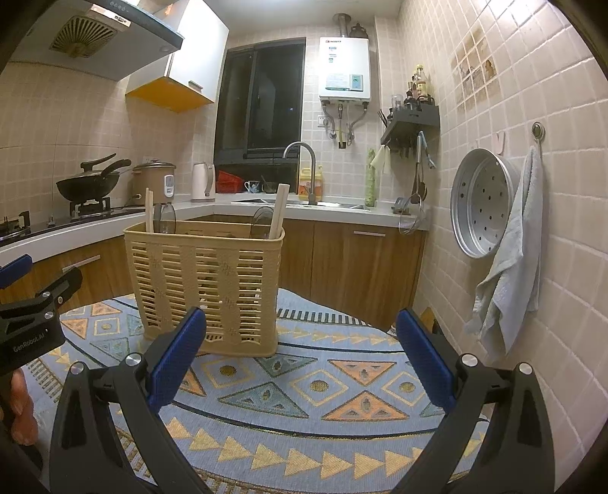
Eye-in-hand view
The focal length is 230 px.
**Question:** Give me the difference in range between the spot at pixel (242, 184) and the tap at (313, 174), the first being farther. I need it in meters.
**Answer:** 0.28 m.

**Question:** Give me the difference in range between the spot at pixel (244, 109) and the spot at pixel (326, 303), the first being farther. I need it in meters.
**Answer:** 0.44 m.

**Question:** Give me the difference in range between the spot at pixel (389, 312) and the spot at pixel (475, 319), the first being farther. I need it in meters.
**Answer:** 0.73 m.

**Question:** Is the spot at pixel (164, 109) nearer than 0.8 m to the camera or not? Return a boolean.
**Answer:** False

